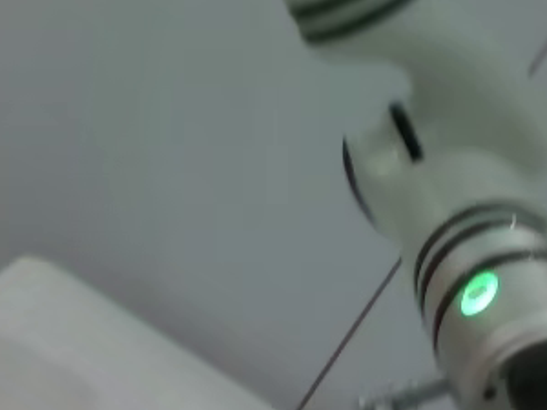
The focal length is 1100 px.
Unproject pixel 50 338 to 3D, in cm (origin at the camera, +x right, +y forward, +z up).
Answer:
(-13.4, 67.9, -7.9)

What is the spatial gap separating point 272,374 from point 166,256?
116 mm

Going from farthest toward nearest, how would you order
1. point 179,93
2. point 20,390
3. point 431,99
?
point 179,93 > point 20,390 > point 431,99

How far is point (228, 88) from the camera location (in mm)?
765

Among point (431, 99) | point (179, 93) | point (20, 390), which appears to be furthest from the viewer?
point (179, 93)

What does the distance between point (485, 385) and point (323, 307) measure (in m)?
0.477

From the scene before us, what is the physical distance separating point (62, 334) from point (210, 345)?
147mm

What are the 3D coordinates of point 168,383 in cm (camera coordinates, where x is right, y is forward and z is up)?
(-6.8, 73.2, -11.5)

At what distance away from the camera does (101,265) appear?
80.4cm

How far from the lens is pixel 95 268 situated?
31.68 inches

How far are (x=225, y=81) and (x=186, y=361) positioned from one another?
0.653 feet

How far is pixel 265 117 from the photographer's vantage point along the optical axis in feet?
2.520

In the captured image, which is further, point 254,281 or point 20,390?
point 254,281

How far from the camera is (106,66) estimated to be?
767mm

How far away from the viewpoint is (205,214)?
31.07 inches

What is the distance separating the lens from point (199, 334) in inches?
31.97

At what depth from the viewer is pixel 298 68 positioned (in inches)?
29.83

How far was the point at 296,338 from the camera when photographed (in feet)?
2.650

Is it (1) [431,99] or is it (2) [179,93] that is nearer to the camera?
(1) [431,99]

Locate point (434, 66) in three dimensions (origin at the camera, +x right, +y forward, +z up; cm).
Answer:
(6.2, 41.8, 5.3)

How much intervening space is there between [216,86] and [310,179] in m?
0.093

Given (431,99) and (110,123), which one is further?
(110,123)

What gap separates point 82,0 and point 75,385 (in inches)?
10.52
